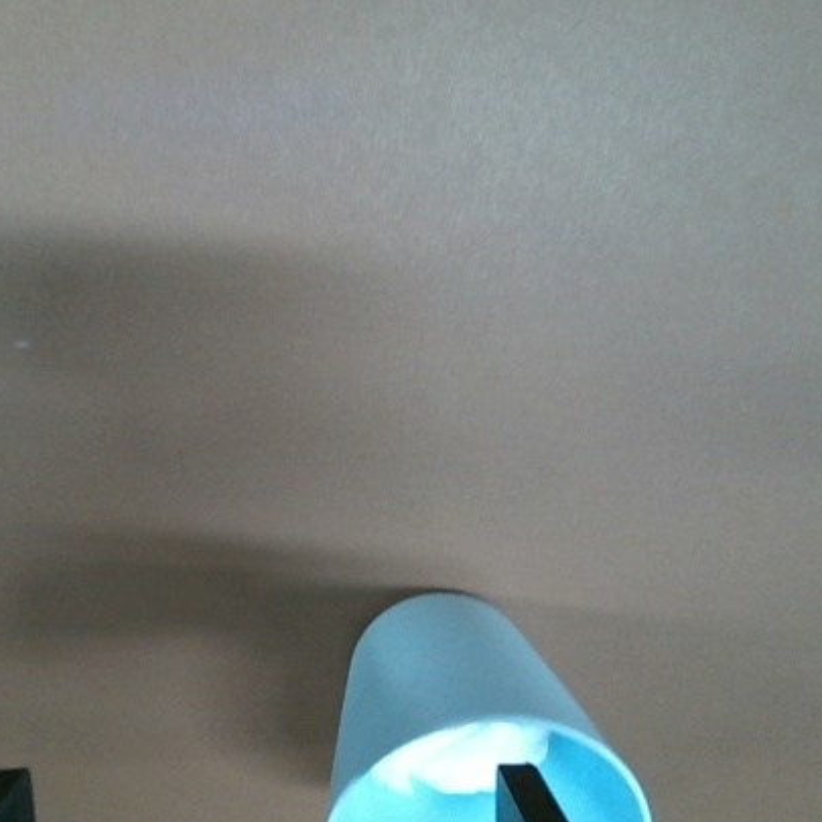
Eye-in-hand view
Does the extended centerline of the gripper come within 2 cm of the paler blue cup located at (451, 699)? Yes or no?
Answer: No.
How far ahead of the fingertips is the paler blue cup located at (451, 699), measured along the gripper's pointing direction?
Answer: 1.2 cm.
